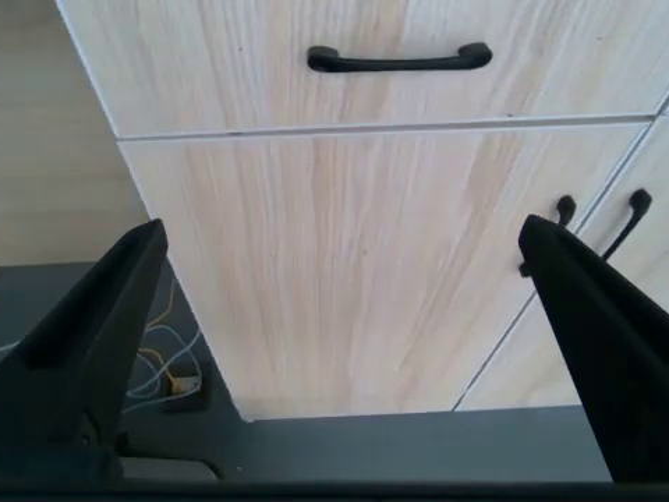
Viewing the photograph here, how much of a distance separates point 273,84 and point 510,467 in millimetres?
984

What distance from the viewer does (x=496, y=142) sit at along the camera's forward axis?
0.405 meters

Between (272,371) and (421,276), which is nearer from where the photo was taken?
(421,276)

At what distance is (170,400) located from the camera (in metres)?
1.084

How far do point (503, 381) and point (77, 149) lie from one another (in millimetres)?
1016

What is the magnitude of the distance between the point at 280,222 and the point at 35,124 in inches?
29.91

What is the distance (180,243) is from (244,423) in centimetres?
71.0

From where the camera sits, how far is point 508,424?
104.4cm

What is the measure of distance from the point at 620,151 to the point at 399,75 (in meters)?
0.239

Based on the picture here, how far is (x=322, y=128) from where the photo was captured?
1.220 ft

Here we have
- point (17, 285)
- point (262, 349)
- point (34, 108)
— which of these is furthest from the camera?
point (17, 285)

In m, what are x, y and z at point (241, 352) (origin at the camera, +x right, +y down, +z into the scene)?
(-0.146, 0.159, 0.719)

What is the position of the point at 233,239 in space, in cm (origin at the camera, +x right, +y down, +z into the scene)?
(-10.6, -1.3, 47.8)

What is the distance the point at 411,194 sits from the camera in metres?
0.447

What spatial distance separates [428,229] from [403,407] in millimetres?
645

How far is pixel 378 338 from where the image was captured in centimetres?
70.7

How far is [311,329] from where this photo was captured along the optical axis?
0.668 metres

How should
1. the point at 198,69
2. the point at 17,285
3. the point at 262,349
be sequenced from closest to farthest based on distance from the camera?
1. the point at 198,69
2. the point at 262,349
3. the point at 17,285

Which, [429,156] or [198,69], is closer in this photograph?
[198,69]

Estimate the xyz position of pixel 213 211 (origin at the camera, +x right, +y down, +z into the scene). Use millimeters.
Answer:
(-116, -39, 438)

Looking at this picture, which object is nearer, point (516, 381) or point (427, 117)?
point (427, 117)

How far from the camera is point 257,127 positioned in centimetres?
36.4

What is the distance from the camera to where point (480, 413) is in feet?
3.469
